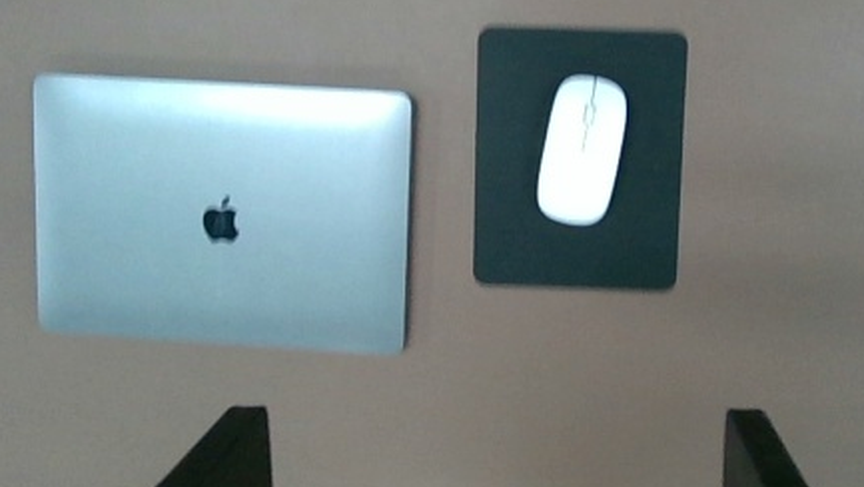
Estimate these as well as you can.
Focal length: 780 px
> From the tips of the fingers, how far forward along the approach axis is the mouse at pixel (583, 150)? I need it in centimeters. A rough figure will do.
About 44cm.
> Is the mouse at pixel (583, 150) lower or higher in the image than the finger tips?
Higher.
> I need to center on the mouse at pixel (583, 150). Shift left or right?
Right.
